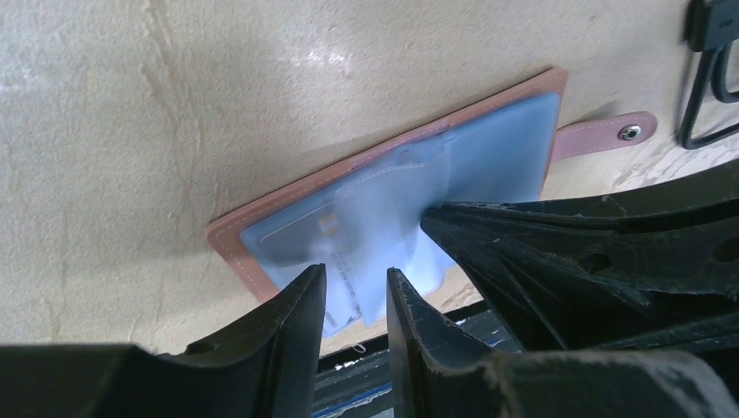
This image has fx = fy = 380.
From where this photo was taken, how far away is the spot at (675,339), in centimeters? 10.2 cm
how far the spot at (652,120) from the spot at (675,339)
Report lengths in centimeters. 14.2 cm
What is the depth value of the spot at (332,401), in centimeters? 28.2 cm
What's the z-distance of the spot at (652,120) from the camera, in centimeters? 19.6 cm
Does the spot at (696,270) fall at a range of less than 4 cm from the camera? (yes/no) no
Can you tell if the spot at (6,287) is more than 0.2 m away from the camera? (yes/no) no
